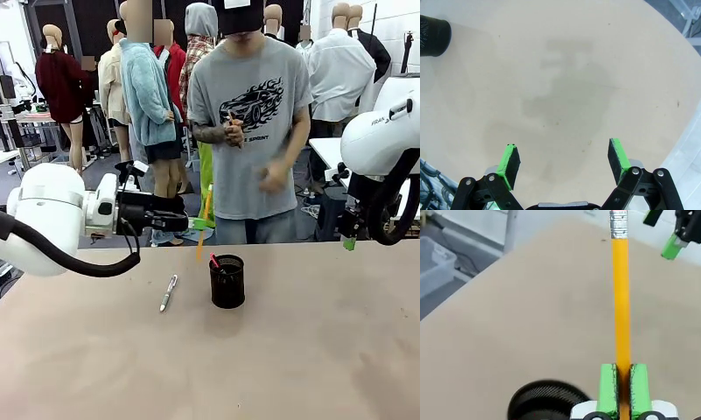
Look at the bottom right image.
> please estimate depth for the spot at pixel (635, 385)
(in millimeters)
about 124 millimeters
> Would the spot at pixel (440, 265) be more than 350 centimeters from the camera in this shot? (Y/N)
N
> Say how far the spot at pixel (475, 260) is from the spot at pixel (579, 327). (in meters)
about 1.809 meters
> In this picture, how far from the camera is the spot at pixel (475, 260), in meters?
about 2.165 meters
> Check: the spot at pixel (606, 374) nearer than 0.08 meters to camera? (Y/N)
N
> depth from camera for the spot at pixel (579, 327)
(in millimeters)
about 514 millimeters
